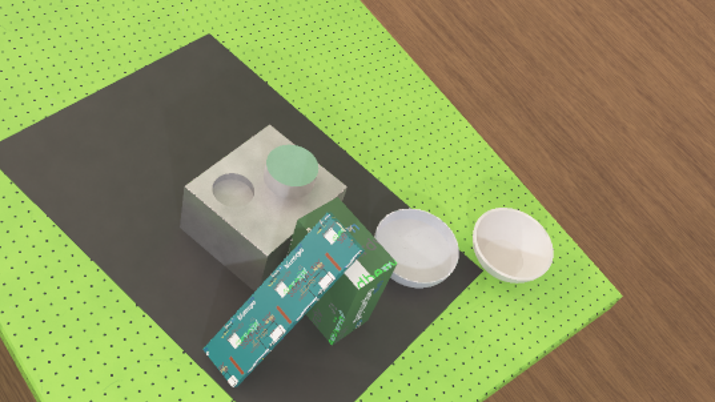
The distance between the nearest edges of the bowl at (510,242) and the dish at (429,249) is 14 millimetres.
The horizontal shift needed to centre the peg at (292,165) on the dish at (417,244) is 132 millimetres.
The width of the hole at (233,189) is 35 millimetres.
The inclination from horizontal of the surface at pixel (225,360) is 49 degrees.
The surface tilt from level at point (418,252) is 0 degrees.
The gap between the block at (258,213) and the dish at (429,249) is 39 millimetres.
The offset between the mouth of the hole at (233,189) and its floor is 9 millimetres.
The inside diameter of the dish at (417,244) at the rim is 81 millimetres.
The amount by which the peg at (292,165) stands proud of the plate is 18 millimetres.
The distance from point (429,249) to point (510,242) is 89 millimetres.
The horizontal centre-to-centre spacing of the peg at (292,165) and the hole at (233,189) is 51 millimetres.
